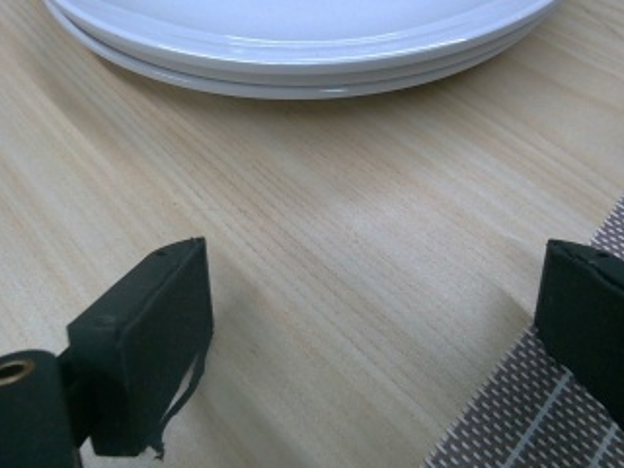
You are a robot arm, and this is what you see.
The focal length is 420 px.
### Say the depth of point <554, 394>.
3.6 inches from the camera.

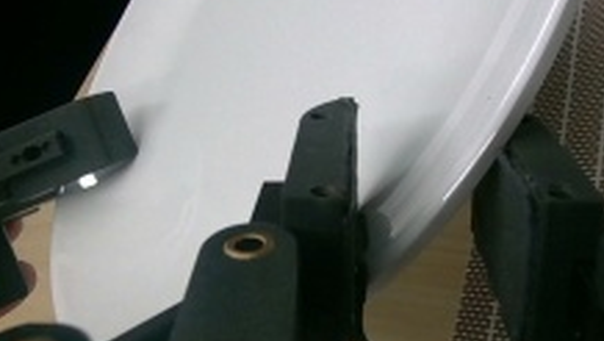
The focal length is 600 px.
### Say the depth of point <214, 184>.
7.3 inches from the camera.

